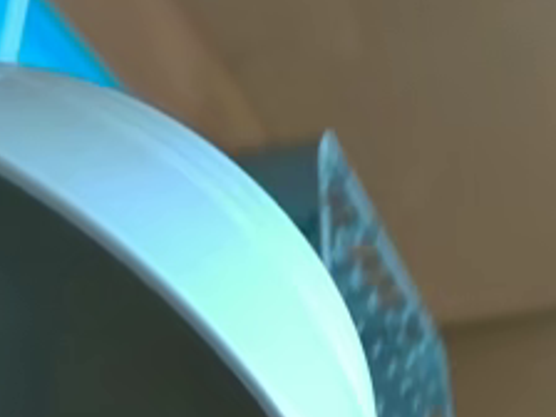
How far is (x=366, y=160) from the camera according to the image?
0.85 metres

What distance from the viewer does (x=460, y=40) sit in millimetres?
697

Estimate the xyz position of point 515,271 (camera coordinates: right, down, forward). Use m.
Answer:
(0.318, 0.084, 1.051)

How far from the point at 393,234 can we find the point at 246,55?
342mm

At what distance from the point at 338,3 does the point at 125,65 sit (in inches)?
8.10

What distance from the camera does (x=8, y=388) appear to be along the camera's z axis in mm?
143

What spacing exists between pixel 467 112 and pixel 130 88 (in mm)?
362

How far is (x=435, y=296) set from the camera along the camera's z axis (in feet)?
3.67

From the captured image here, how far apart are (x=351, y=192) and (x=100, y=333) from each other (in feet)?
1.80

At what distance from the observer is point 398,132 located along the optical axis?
80.9cm

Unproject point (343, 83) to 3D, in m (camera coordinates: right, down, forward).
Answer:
(0.063, -0.115, 0.752)

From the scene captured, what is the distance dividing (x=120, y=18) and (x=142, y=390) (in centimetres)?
45.1

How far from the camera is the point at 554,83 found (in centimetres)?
73.7

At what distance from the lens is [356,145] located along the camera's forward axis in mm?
827

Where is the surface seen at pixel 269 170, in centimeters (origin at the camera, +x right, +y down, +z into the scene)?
(-0.4, -2.7, 59.2)

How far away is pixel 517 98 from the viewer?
0.76m

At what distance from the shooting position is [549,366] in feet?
3.85
